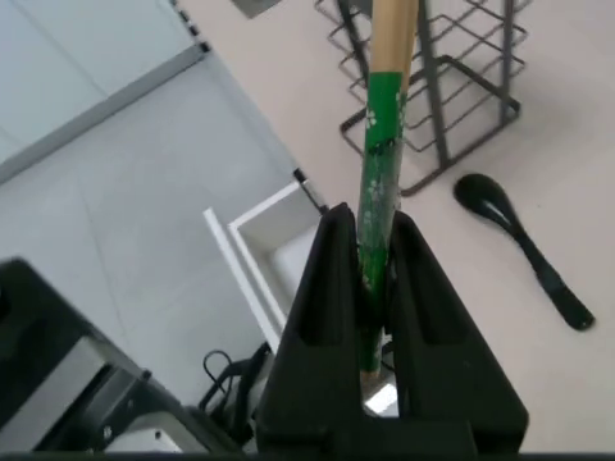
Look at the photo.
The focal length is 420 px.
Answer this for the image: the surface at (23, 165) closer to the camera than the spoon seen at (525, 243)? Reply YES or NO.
NO
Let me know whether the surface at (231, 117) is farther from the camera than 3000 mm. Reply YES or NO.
NO
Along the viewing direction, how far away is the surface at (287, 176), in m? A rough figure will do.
1.35 m
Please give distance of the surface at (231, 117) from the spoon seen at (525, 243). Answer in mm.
1339 mm
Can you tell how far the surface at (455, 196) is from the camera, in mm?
384 mm
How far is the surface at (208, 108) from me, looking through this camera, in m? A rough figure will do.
1.58 m
